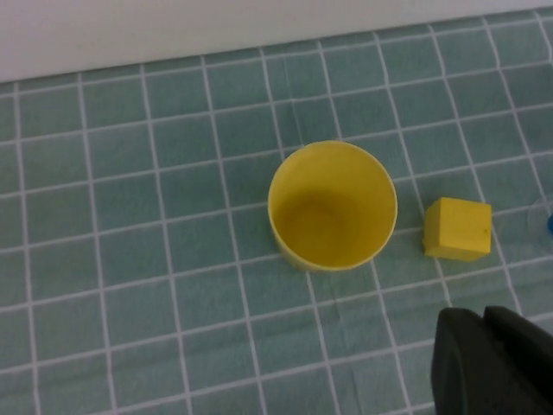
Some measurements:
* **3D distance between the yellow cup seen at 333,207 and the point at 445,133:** 5.1 inches
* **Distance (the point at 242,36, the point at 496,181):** 10.1 inches
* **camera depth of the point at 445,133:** 18.3 inches
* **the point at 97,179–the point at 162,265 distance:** 3.7 inches
